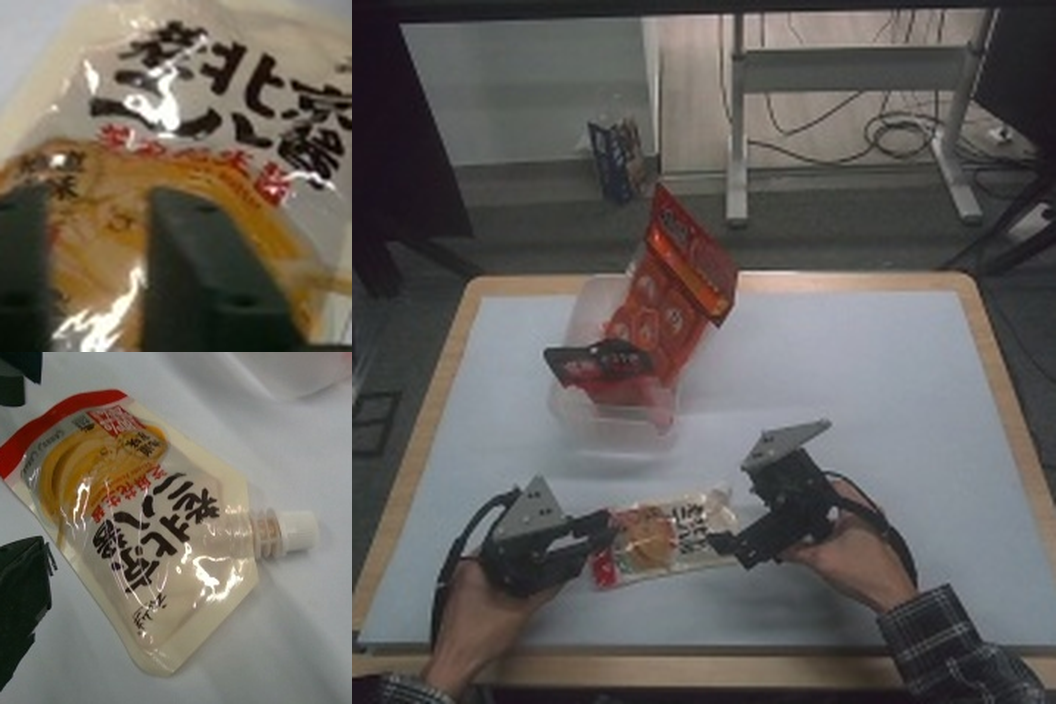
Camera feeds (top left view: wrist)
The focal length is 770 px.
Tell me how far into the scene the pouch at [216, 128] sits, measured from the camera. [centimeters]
18.1 cm
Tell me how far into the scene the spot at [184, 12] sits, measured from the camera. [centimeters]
20.3 cm
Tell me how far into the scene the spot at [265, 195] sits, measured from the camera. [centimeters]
16.4 cm
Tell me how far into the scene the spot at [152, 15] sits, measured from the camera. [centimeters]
20.4 cm
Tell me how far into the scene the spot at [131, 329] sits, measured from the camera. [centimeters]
13.4 cm
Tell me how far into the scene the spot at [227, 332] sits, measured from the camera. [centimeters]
8.2 cm
